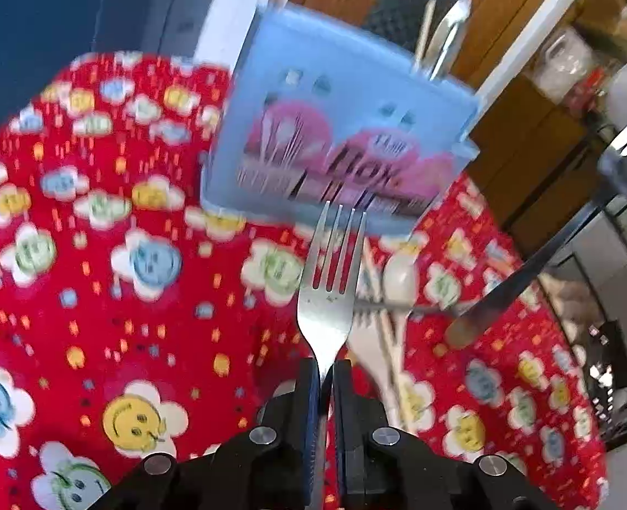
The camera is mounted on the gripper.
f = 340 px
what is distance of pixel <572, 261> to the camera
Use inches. Pixel <572, 261> sits about 23.3 inches away.
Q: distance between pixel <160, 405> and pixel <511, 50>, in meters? approx 1.622 meters
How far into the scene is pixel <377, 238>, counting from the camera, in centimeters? Estimated at 27.2 centimeters.
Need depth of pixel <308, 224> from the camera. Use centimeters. The depth is 25.7 centimeters.
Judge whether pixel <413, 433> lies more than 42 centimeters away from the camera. No
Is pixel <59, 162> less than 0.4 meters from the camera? Yes
